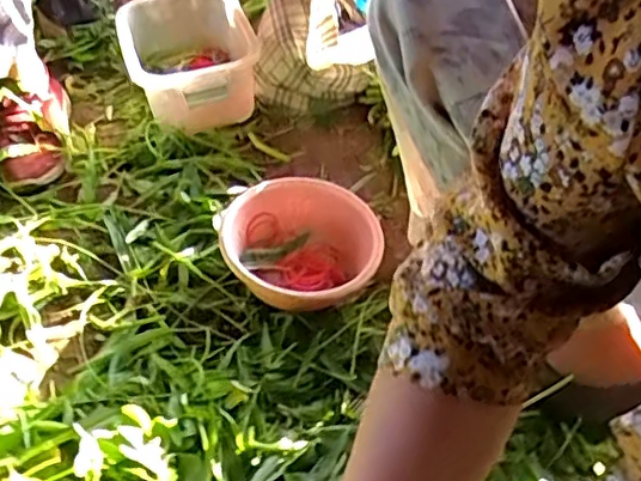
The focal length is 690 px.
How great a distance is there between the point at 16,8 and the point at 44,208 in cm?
25.4

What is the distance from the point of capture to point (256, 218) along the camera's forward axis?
84.8 cm

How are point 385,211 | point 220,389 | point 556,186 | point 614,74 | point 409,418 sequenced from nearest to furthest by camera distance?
1. point 614,74
2. point 556,186
3. point 409,418
4. point 220,389
5. point 385,211

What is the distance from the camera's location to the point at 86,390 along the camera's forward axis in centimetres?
73.5

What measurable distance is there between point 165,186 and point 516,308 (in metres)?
0.671

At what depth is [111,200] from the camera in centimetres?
93.0

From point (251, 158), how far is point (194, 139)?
0.286 feet

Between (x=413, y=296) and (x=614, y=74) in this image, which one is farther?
(x=413, y=296)

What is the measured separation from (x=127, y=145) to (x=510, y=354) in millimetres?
761

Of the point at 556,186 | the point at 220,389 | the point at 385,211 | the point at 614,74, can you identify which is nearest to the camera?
the point at 614,74

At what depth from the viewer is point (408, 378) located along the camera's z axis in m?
0.356

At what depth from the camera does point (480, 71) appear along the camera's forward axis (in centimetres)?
46.3

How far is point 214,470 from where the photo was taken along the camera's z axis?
2.124 ft

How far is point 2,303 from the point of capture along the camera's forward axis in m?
0.819

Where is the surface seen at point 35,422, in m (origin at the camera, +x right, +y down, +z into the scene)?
(-0.292, 0.187, 0.701)

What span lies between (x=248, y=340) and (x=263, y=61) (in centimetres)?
44.0

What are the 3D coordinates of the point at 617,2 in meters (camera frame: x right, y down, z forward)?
(0.095, -0.076, 0.225)

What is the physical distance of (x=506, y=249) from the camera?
1.053ft

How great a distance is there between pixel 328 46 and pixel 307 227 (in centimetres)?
25.8

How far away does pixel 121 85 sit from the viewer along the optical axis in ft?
3.739

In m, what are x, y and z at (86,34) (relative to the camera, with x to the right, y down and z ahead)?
(-0.409, -0.361, 1.201)

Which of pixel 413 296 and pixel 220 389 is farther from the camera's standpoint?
pixel 220 389

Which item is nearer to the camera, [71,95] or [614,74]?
[614,74]
